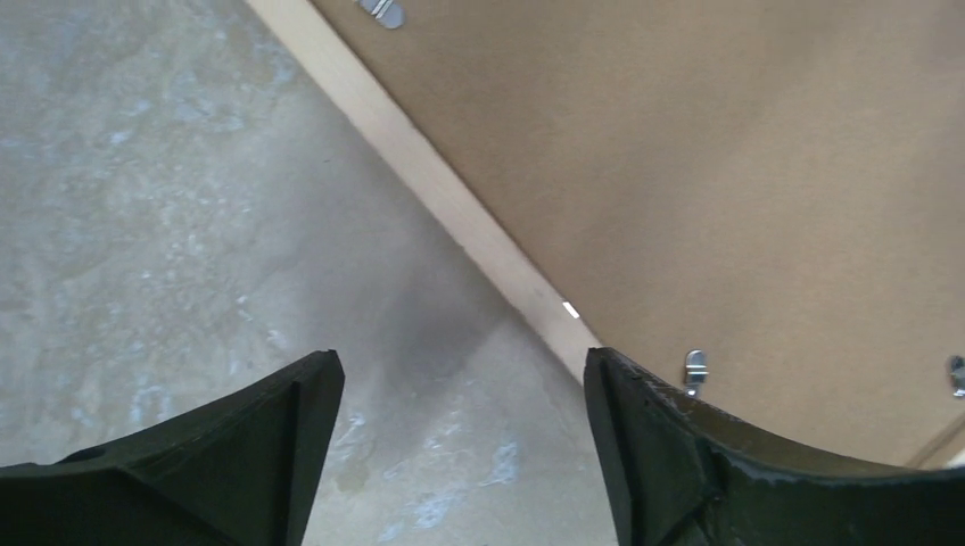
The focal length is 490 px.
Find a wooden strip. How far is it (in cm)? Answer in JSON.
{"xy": [417, 173], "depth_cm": 16.9}
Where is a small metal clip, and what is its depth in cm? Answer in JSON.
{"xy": [694, 364], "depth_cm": 20.1}
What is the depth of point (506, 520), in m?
0.21
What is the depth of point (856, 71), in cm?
19.5
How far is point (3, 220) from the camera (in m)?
0.16
